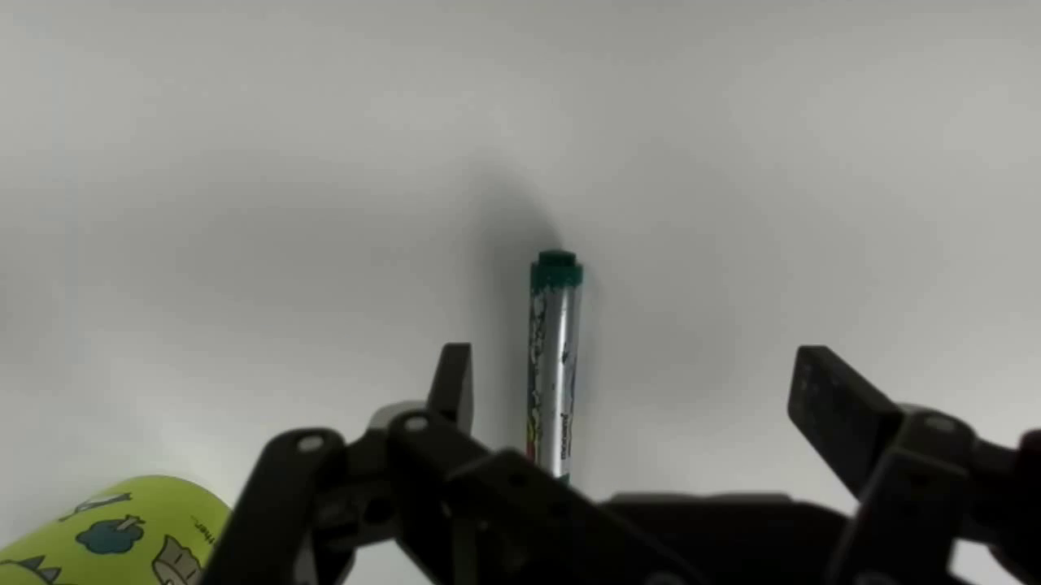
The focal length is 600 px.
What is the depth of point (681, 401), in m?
0.240
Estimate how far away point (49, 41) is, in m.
0.237
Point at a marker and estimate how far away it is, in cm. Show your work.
Pixel: (557, 365)
Edge pixels: (528, 363), (576, 367)
Size in pixels = sqrt((576 - 528)^2 + (367 - 363)^2) = 48 px
Physical size ≈ 1.8 cm
Distance = focal length * physical size / size in pixels = 600 * 1.8 / 48 = 22.5 cm
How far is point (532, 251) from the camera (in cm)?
23.5
